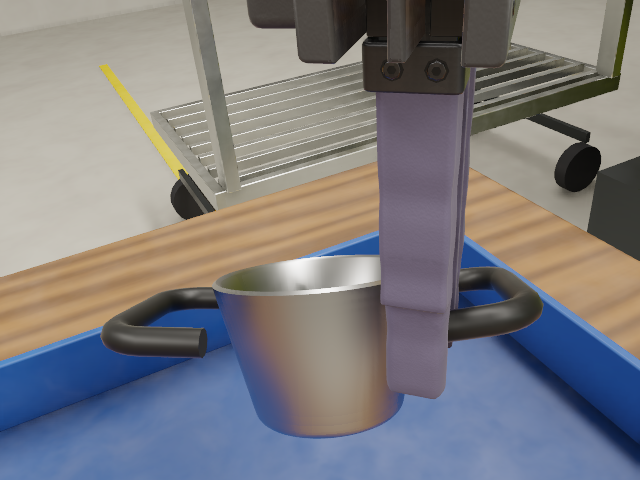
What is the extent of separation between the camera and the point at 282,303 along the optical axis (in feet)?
0.62

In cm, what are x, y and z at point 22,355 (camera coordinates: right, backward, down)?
(-22.2, -44.5, 8.6)

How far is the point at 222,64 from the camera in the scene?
13.547ft

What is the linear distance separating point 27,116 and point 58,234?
1.61 meters

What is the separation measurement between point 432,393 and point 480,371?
1.015ft

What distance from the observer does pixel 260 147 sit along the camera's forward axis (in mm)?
1785

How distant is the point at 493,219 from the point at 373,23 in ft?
1.92

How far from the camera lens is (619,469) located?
0.39 meters

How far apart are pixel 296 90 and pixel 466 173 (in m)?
2.06

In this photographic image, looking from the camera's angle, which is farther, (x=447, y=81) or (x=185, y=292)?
(x=185, y=292)

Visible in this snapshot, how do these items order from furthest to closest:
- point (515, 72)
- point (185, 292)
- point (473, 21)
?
point (515, 72), point (185, 292), point (473, 21)

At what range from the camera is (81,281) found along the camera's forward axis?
0.65 metres

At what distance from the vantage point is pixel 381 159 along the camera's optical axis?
14.1 centimetres

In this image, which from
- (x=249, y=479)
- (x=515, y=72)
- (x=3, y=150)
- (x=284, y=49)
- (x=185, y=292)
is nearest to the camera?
(x=185, y=292)

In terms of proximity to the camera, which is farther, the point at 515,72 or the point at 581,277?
the point at 515,72

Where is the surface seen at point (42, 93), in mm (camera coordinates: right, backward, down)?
(-1833, -3938, -968)

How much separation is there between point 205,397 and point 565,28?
4346mm

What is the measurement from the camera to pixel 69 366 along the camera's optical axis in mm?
462

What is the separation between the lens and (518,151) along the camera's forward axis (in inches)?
101.38

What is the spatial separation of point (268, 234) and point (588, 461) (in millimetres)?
413

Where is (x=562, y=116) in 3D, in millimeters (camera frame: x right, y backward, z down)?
(1158, -2848, -590)

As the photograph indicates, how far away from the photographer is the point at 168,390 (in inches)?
19.05

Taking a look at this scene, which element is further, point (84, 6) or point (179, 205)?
point (84, 6)
